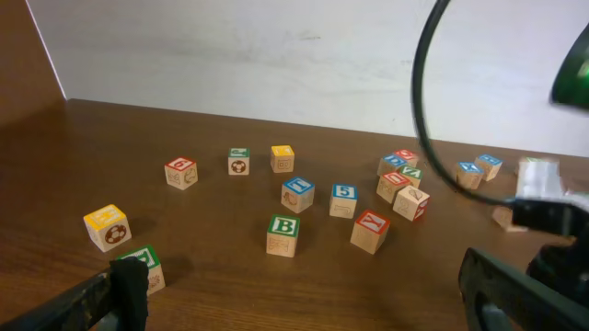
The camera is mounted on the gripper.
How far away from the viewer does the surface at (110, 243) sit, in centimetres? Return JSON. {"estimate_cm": 30.6}
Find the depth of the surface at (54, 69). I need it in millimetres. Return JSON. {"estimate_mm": 627}
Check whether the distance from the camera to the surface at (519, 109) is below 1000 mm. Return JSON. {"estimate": true}
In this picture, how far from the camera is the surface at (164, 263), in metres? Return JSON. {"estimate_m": 0.299}
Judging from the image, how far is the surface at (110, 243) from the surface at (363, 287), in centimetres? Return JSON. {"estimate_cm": 26.0}
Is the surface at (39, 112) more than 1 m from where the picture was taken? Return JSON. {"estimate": false}
